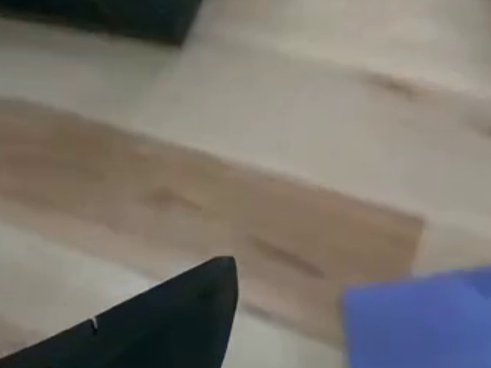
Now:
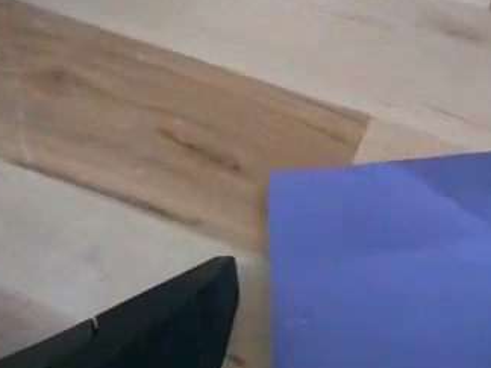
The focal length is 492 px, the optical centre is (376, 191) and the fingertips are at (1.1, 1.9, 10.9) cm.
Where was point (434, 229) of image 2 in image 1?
out of view
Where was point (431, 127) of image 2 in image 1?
[480, 227]
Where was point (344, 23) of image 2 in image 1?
[398, 131]
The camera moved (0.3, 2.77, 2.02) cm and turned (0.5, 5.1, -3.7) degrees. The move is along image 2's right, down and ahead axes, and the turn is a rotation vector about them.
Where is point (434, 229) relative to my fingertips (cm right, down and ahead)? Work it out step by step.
In image 1: out of view, so can't triangulate
Depth by eye ≈ 11.2 cm
Right of the camera = (x - centre x) * depth / focal length = (434 - 376) * 11.2 / 492 = 1.3 cm
Down from the camera = (y - centre y) * depth / focal length = (229 - 191) * 11.2 / 492 = 0.9 cm
From the fingertips = (right, down, depth) - fingertips = (1.3, 0.9, 11.2) - (1.1, 1.9, 10.9) = (0.2, -1.0, 0.3) cm
Between the fingers? maybe
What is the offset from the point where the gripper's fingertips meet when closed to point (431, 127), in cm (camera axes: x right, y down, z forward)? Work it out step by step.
In image 1: (480, 227)
Lens distortion: small
Without the rotation = (480, 227) rotated by (-0.5, -5.1, 3.7) degrees = (432, 236)
Shift in y = 236 - 127 = 109 px
Pixels from centre = 236 - 191 = 45 px
Depth = (focal length * move down - pixels from centre * move ahead) / shift = (492 * 2.77 - 45 * 2.02) / 109 = (1362.84 - 90.9) / 109 = 1271.94 / 109 = 11.7 cm
Right of the camera = (x - centre x) * depth / focal length = (431 - 376) * 11.7 / 492 = 1.3 cm
Down from the camera = (y - centre y) * depth / focal length = (127 - 191) * 11.7 / 492 = -1.5 cm
From the fingertips = (right, down, depth) - fingertips = (1.3, -1.5, 11.7) - (1.1, 1.9, 10.9) = (0.2, -3.4, 0.8) cm
Between the fingers? no
